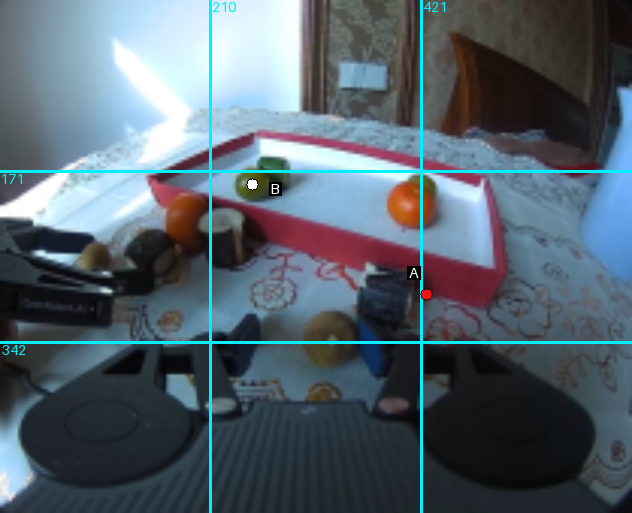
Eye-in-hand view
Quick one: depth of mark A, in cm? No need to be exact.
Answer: 19
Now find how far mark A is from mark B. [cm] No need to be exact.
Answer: 18
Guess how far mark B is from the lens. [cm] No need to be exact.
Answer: 27
